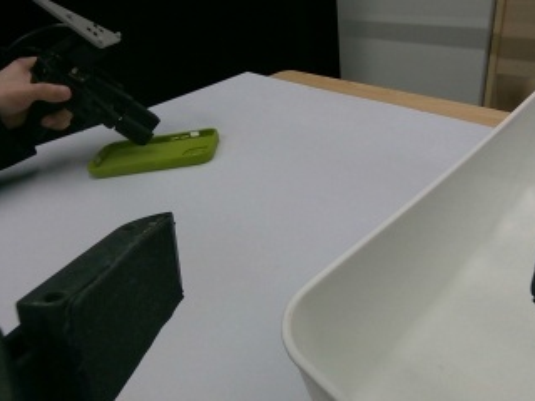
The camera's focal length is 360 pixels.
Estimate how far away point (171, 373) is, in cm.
21.3
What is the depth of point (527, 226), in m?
0.275
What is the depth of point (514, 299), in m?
0.225
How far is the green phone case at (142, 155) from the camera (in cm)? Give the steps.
Real size ~ 15.5 cm
Opposite edges: (89, 163), (217, 144)
Size in pixels = sqrt((217 - 89)**2 + (163 - 144)**2) = 129 px
Depth = focal length * real size / size in pixels = 360 * 15.5 / 129 = 43.3 cm
